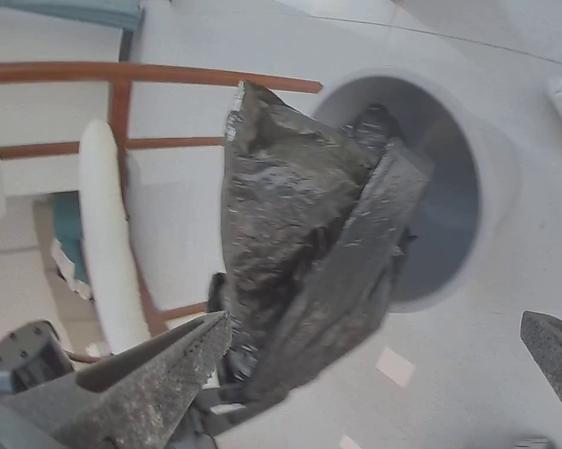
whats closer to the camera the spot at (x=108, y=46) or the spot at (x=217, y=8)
The spot at (x=217, y=8)
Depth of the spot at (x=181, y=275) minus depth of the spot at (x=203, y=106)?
Approximately 51.8 centimetres
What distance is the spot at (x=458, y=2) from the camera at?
Approximately 33.1 centimetres
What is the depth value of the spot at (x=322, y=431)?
Approximately 88.4 centimetres
